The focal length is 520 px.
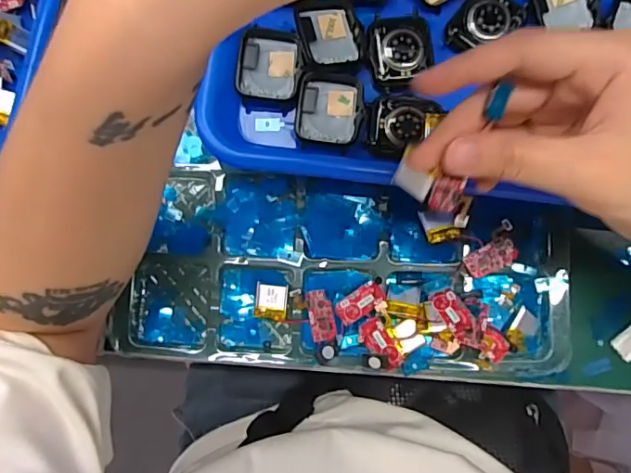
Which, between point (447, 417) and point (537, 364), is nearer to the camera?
point (537, 364)

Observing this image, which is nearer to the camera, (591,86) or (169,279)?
(591,86)

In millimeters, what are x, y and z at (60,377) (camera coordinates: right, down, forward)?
(-106, 59, 214)

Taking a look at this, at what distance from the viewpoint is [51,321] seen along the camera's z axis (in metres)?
0.223

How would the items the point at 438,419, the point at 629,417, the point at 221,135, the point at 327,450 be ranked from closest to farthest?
the point at 221,135 → the point at 327,450 → the point at 438,419 → the point at 629,417

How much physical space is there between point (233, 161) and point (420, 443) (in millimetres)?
255

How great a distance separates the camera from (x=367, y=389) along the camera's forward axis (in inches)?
17.86

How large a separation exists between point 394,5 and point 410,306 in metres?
0.176

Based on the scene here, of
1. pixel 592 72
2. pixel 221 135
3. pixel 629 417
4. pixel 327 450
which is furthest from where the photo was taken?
pixel 629 417

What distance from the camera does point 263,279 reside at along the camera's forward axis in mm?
305

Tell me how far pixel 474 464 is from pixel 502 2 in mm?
315

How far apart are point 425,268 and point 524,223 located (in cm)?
6.5

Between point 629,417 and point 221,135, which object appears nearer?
point 221,135

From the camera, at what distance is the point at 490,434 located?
421 millimetres

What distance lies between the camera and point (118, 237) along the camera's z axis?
0.200 m

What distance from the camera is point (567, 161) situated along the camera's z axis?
0.206m

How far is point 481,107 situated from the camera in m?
0.219

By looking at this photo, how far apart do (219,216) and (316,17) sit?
0.130 metres

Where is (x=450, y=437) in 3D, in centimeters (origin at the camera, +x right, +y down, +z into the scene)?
(10.5, 15.7, 41.0)

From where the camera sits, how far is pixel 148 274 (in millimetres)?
309

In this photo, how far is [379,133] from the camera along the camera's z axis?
297 mm

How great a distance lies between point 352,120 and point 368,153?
21mm

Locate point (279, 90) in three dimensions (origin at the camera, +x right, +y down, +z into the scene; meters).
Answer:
(-0.021, -0.085, 0.301)
